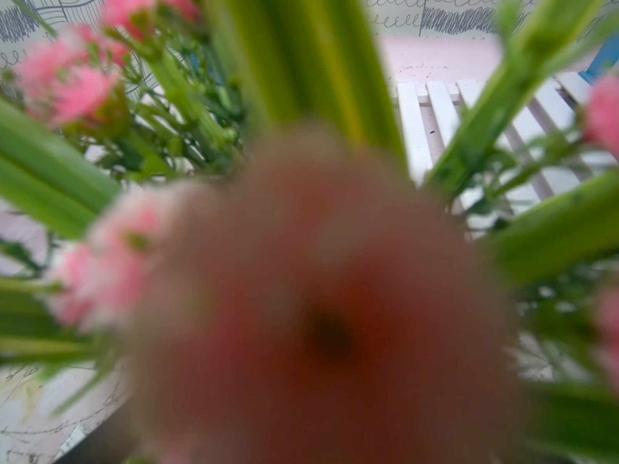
Report the depth value at the spot at pixel (15, 437). Answer in m.
0.145 m
Measure how far the spot at pixel (88, 384) and the spot at pixel (24, 15) are from each other. Answer in m.
0.418 m
I'm wondering how far the spot at pixel (153, 382) is from the spot at pixel (481, 405). Answer in m.
0.052 m
The spot at pixel (450, 90) is less than 0.1 m from camera, true? Return a boolean.
false
In this picture, how far from the camera is the spot at pixel (481, 405)? Answer in m.
0.043 m
Find the distance between the spot at pixel (88, 384) and the camera. Answer in m.
0.159 m
